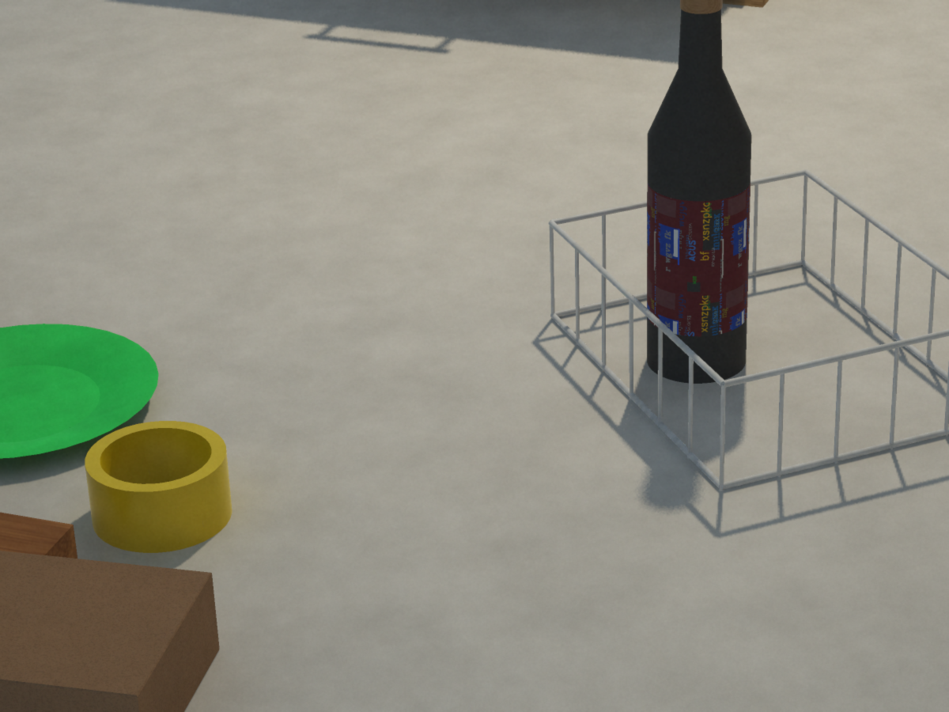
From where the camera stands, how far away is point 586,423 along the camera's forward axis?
1.711m

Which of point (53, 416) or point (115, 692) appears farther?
point (53, 416)

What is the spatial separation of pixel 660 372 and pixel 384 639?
326 mm

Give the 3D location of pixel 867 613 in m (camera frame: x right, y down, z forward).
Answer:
(0.250, 0.163, 1.483)

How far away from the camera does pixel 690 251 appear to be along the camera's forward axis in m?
1.709

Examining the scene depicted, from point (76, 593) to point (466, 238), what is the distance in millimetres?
670

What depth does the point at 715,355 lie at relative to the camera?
1750mm

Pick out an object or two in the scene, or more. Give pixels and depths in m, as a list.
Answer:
- bottle (698, 209): 1.693 m

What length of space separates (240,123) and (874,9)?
0.704m

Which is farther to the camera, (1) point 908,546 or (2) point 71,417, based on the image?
(2) point 71,417

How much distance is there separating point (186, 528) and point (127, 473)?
85 millimetres

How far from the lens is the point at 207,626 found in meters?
1.443

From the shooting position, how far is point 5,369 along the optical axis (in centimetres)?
180.7

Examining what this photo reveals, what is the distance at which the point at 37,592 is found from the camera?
4.687ft

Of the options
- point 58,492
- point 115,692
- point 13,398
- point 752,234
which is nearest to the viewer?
point 115,692

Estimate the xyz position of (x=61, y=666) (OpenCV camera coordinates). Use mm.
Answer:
(-240, 180, 1358)

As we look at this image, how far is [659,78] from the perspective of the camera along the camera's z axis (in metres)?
2.321

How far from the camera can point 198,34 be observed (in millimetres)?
2479
